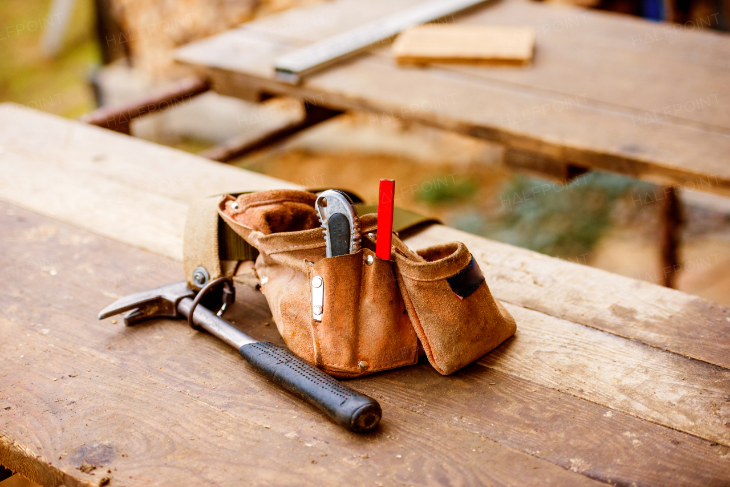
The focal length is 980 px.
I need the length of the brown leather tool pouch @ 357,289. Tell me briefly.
Probably 319 mm.

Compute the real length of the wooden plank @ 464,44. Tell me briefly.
Maybe 242 mm.

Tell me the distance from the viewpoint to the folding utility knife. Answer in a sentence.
Its depth is about 921 mm.

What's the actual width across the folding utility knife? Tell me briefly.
Close to 34 mm.

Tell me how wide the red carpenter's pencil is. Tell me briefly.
Around 14 mm, I'd say.

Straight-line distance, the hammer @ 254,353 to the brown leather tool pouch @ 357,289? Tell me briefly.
Straight line: 120 mm.

